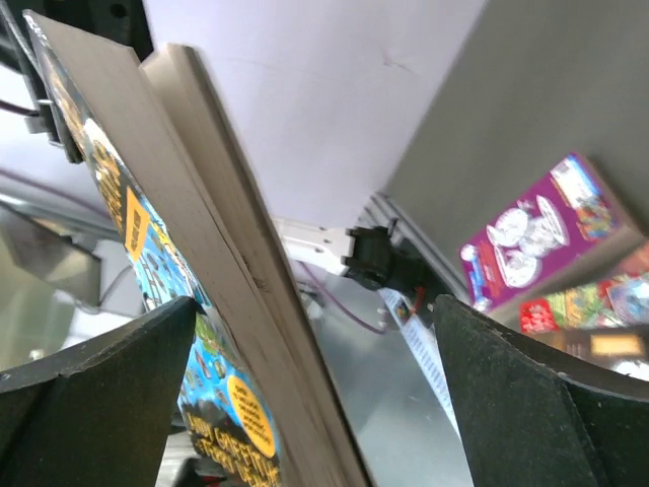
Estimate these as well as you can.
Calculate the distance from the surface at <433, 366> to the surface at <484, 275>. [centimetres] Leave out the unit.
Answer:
16.0
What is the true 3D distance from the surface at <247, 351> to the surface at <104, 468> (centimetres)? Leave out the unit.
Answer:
5.3
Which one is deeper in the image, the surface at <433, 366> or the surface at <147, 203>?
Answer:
surface at <433, 366>
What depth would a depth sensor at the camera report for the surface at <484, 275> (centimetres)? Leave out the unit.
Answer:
51.7
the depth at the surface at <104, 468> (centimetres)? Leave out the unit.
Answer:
8.5
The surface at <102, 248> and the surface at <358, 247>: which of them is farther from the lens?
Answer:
surface at <102, 248>
